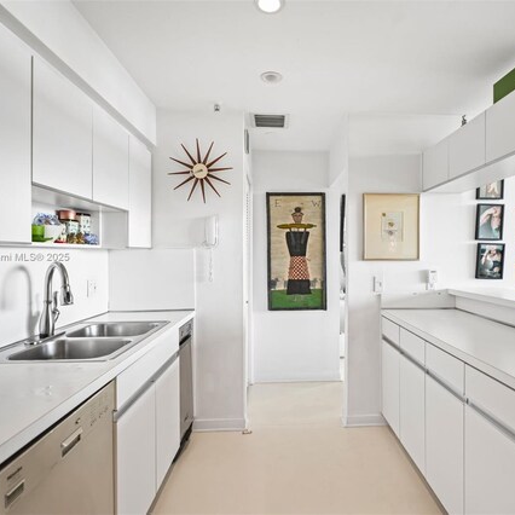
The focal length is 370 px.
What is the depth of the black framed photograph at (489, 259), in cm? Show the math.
Endpoints: (489, 243), (489, 279)
Real size ≈ 29.2 cm
Apparent size = 279 − 243 = 36 px
Depth = focal length × real size ÷ apparent size = 370 × 29.2 ÷ 36 = 300.1 cm
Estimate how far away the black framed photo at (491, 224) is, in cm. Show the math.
Endpoints: (489, 204), (489, 241)
Real size ≈ 29.8 cm
Apparent size = 241 − 204 = 37 px
Depth = focal length × real size ÷ apparent size = 370 × 29.8 ÷ 37 = 298.0 cm
